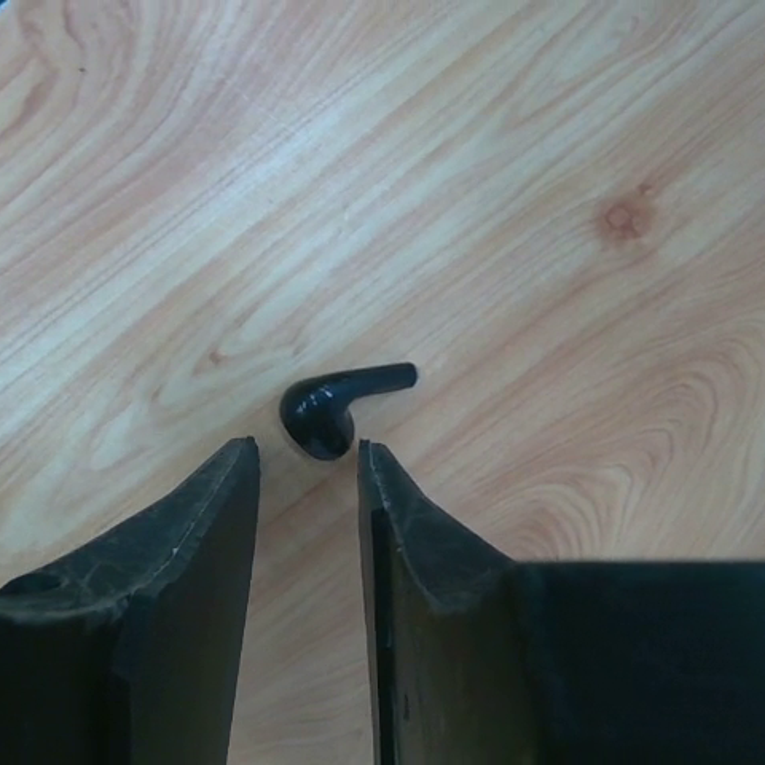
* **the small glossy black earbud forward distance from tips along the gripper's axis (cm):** 0.8
